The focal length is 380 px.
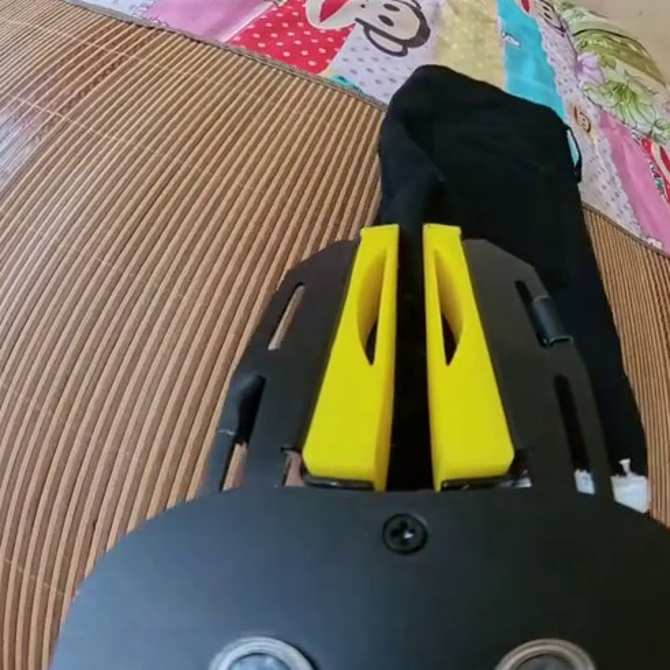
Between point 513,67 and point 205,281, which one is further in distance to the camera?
point 513,67

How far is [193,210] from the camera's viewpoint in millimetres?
286

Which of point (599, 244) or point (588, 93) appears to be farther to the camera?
point (588, 93)

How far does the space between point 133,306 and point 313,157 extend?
7.96 inches

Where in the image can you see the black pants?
(491, 171)

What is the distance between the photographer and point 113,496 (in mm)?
216

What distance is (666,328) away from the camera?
367mm

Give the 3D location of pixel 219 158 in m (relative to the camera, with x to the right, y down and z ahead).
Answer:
(-0.106, -0.146, 0.306)

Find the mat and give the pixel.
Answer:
[25,279]

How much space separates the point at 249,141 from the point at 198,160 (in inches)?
2.02

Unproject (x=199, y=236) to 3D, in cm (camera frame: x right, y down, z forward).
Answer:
(-10.5, -7.0, 28.1)

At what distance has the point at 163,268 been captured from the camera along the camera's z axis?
0.878ft

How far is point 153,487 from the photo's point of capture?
225mm

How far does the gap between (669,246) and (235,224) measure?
23.66 inches

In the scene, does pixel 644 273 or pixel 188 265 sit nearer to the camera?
pixel 188 265

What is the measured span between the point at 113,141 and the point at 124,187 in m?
0.057

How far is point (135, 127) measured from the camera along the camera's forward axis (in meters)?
0.296

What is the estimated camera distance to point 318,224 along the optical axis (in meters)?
0.308

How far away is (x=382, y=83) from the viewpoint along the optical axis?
1.275 feet
